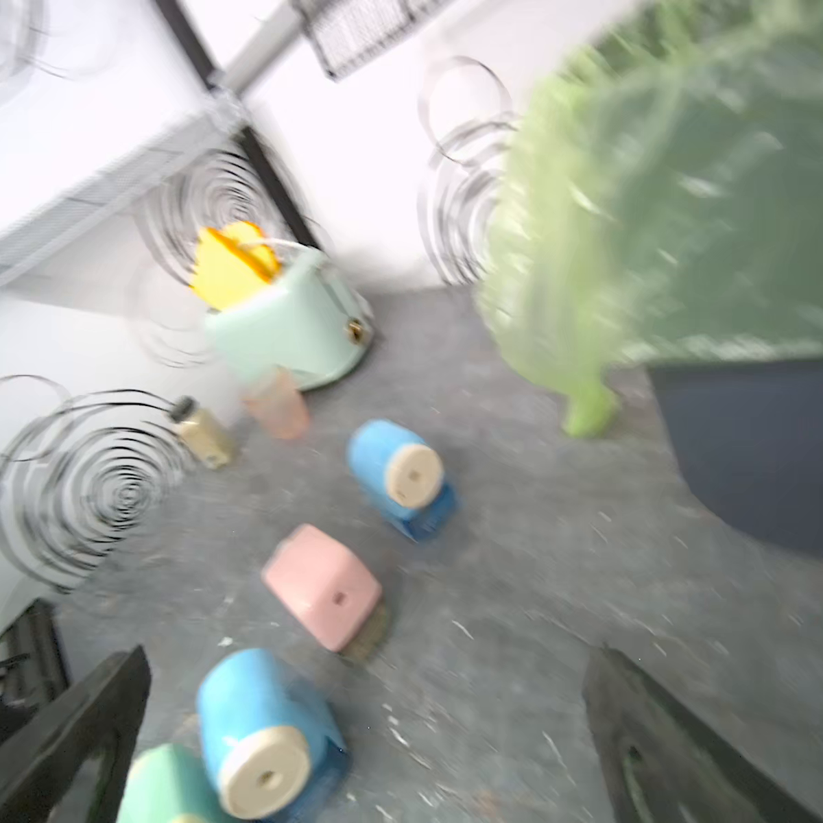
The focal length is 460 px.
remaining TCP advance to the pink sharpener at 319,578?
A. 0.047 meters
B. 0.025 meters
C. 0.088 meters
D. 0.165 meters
D
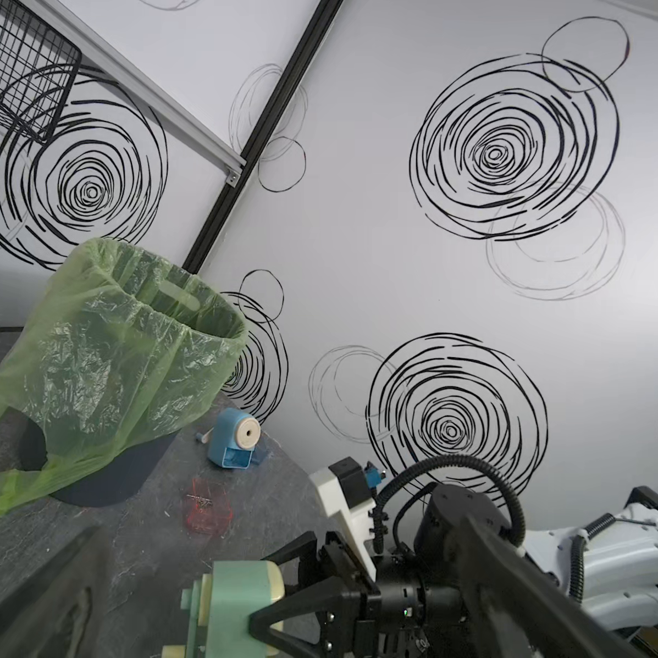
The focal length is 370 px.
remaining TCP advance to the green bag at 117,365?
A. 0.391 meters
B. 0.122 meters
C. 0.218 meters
C
